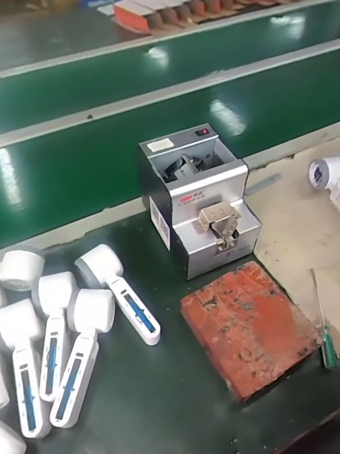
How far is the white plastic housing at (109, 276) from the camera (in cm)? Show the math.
Edge pixels: (91, 249), (150, 346)
Real span parallel to the image plane ~ 16.3 cm
Apparent span = sqrt((150 - 91)**2 + (346 - 249)**2) = 114 px
Focal length ~ 320 px
Depth = focal length * real span / apparent span = 320 * 16.3 / 114 = 45.8 cm
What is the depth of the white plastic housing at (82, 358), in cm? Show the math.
Edge pixels: (99, 289), (68, 428)
Real span parallel to the image plane ~ 18.5 cm
Apparent span = sqrt((99 - 68)**2 + (428 - 289)**2) = 142 px
Depth = focal length * real span / apparent span = 320 * 18.5 / 142 = 41.7 cm
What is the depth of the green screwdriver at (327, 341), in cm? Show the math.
Edge pixels: (312, 268), (332, 369)
Real span parallel to the image plane ~ 14.9 cm
Apparent span = sqrt((332 - 312)**2 + (369 - 268)**2) = 103 px
Depth = focal length * real span / apparent span = 320 * 14.9 / 103 = 46.3 cm
